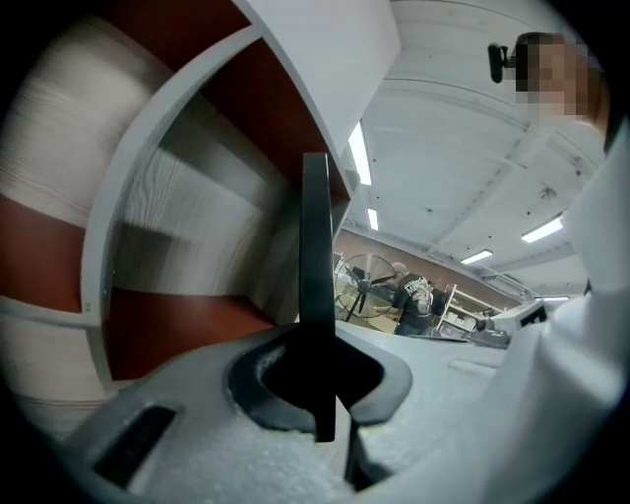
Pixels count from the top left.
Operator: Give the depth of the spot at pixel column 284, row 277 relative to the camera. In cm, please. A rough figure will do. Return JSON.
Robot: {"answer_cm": 27}
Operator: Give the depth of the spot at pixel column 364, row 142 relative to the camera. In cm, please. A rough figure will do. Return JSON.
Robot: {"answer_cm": 138}
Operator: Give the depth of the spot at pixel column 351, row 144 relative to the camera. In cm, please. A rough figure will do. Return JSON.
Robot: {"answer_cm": 148}
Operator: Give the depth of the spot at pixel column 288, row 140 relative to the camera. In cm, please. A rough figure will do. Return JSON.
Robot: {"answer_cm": 16}
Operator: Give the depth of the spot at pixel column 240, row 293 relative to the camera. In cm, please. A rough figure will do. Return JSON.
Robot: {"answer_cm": 28}
